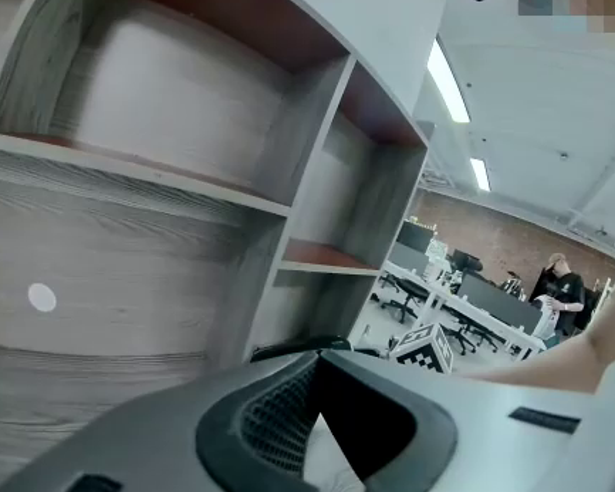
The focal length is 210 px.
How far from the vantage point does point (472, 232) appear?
3576 millimetres

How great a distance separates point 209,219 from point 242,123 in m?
0.158

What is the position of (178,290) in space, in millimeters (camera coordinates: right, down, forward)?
(-217, 74, 325)

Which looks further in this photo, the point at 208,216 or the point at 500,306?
the point at 500,306

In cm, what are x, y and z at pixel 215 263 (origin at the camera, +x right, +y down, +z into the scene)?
(-15.8, 3.0, 34.9)

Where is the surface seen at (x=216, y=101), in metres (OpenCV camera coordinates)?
(-0.131, -0.208, 0.263)

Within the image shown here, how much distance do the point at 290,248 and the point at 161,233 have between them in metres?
0.198

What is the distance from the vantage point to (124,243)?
0.252 metres

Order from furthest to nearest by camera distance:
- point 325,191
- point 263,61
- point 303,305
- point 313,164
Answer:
1. point 303,305
2. point 325,191
3. point 263,61
4. point 313,164

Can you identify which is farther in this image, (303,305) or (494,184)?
(494,184)

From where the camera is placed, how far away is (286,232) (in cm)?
25.4

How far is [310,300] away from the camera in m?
0.536

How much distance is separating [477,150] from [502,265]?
84.46 inches

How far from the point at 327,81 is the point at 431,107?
3.086 m

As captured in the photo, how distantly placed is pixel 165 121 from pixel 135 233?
0.161 m

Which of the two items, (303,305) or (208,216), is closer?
(208,216)

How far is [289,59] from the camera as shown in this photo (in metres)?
0.260

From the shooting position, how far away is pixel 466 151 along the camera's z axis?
2864 millimetres

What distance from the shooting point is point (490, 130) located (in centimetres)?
207.6

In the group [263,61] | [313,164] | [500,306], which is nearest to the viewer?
[313,164]

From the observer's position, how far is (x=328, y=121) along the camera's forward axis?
0.231 meters

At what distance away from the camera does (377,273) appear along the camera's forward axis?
427 millimetres

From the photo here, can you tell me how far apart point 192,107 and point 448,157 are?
437.4 centimetres
